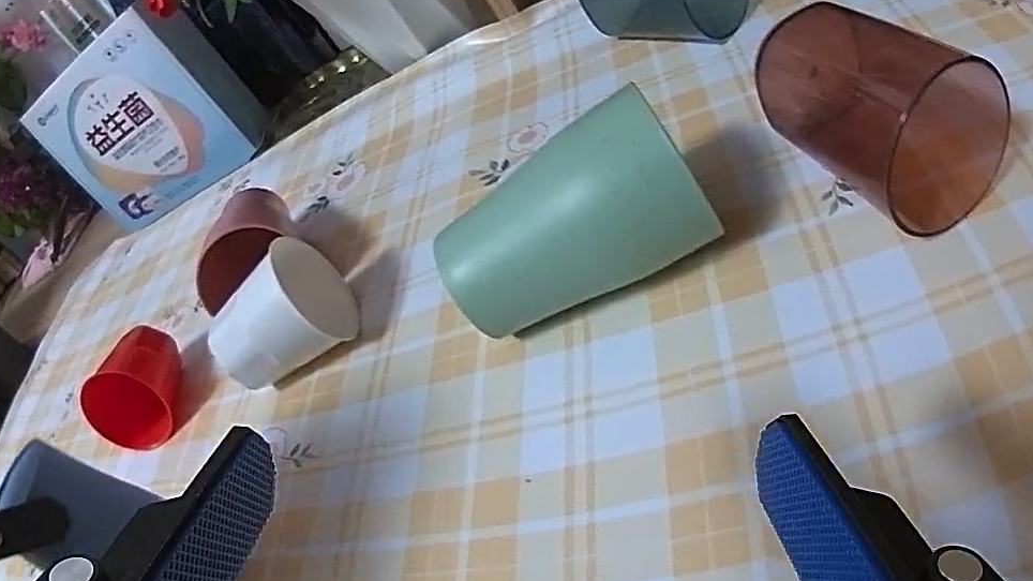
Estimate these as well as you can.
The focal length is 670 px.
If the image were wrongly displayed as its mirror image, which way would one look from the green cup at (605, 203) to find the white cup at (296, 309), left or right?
right
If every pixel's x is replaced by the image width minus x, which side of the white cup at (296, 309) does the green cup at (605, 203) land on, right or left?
left
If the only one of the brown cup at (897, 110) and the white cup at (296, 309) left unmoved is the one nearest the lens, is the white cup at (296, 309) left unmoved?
no
